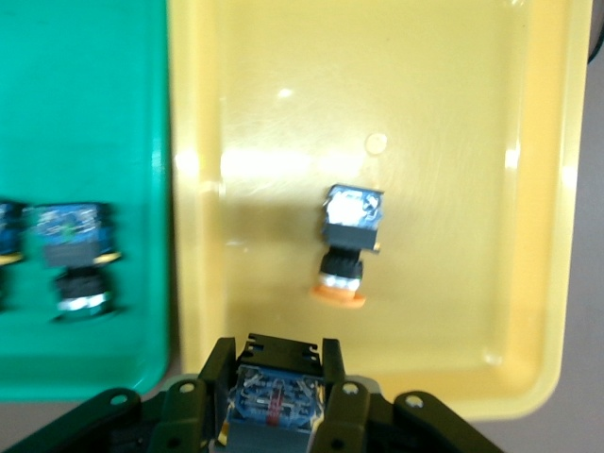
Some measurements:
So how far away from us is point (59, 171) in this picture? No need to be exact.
about 25 cm
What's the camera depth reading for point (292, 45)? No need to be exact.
about 25 cm
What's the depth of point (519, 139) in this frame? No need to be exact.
about 27 cm
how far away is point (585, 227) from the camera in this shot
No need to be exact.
about 28 cm
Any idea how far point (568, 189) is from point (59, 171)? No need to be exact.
about 34 cm
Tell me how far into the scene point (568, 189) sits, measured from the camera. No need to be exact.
about 25 cm
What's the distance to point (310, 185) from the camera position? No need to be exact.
about 26 cm
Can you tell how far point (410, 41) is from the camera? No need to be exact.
about 25 cm
